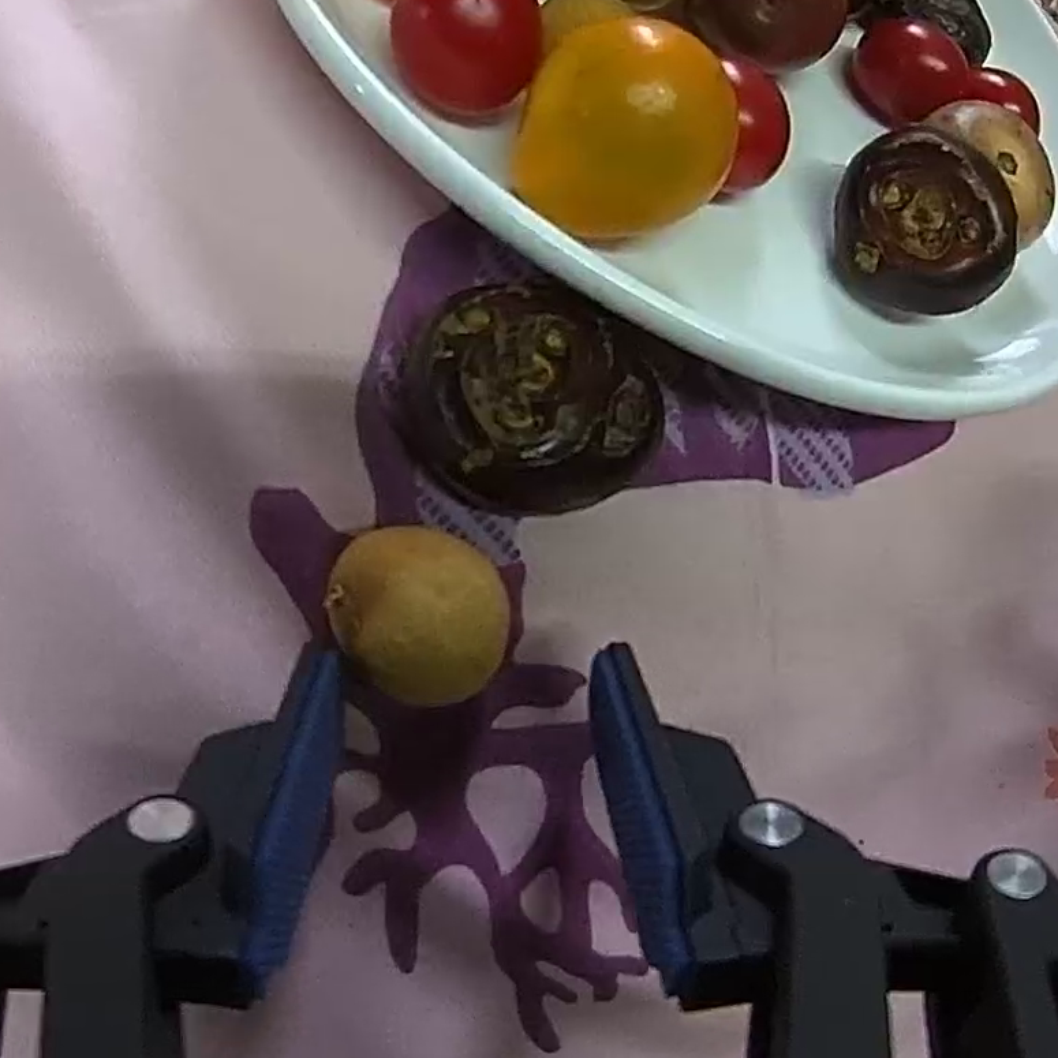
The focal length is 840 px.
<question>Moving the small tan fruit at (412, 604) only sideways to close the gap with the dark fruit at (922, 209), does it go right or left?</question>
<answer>Right.</answer>
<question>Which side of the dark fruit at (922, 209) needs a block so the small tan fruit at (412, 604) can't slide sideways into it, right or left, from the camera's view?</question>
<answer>Left.</answer>
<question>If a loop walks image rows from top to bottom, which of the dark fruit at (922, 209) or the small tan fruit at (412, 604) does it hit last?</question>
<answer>The small tan fruit.</answer>
